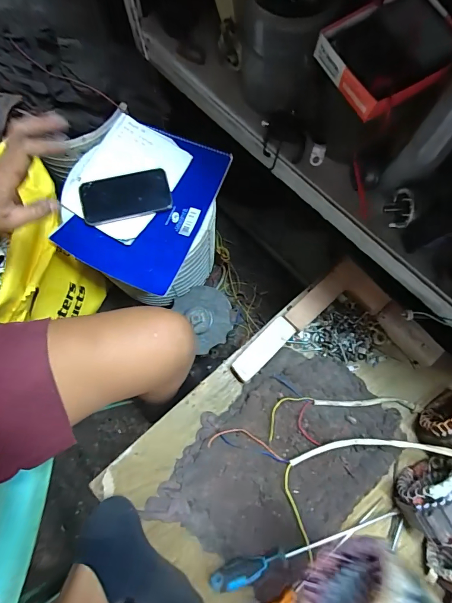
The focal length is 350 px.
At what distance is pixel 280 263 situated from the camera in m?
0.961

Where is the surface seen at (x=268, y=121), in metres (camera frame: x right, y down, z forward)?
(0.072, -0.305, 0.600)

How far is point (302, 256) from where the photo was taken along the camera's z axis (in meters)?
0.935

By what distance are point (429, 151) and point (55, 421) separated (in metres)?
0.617

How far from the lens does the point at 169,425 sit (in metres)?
0.598

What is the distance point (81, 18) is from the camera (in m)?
0.648

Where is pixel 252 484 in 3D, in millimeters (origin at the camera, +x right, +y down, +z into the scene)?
(42, 287, 554)

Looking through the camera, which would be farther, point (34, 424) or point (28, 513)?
point (28, 513)

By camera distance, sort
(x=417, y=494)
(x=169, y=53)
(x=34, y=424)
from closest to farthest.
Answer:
(x=34, y=424) → (x=417, y=494) → (x=169, y=53)

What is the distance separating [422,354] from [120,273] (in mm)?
534

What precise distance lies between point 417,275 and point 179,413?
1.492 feet

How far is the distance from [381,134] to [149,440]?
60.9cm

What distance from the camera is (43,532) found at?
85.2 centimetres

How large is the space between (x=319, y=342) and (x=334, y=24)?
1.489 feet

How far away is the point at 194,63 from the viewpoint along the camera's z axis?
2.091 ft

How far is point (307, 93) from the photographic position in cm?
56.4

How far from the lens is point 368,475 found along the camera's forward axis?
548mm

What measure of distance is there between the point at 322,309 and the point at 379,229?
0.527 ft

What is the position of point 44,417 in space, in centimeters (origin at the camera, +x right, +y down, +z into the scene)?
(-22.4, 14.3, 43.6)

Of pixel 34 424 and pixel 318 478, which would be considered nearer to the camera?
pixel 34 424

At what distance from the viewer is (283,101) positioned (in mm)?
591

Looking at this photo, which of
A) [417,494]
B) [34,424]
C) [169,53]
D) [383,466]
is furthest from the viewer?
[169,53]

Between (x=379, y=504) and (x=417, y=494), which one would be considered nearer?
(x=417, y=494)
